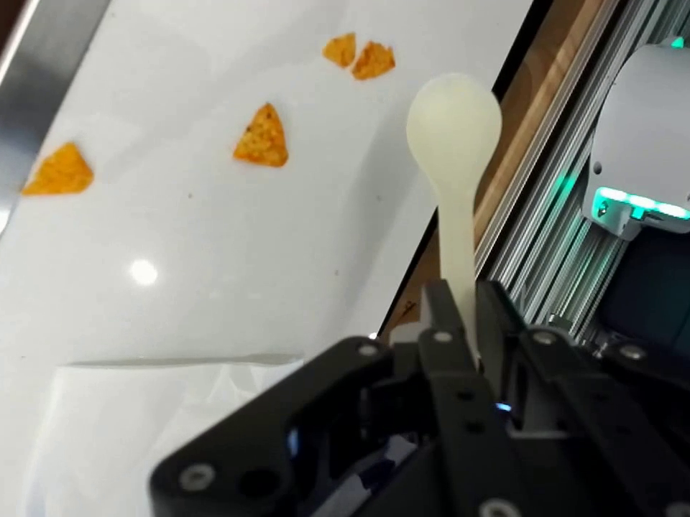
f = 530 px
Say how far the white napkin at (x=138, y=439) is from the pale spoon at (x=456, y=194).
17 cm.

From the camera, how far is the pale spoon at (x=456, y=194)?
19 cm.

Point (x=24, y=490) nearer to the lens than point (x=605, y=293)? Reply YES or NO.
YES.

Is point (x=591, y=79) nearer the camera than point (x=560, y=414), or is it the reverse?
Point (x=560, y=414).

When you look at this picture and think about how far things are from the camera, which would you say is nearer, point (x=475, y=36) or the white napkin at (x=138, y=439)?
The white napkin at (x=138, y=439).

How far back from the lens is point (x=660, y=115)?
41 cm.

Using depth, how far is point (x=591, y=79) from point (x=560, y=414)?
42 cm.

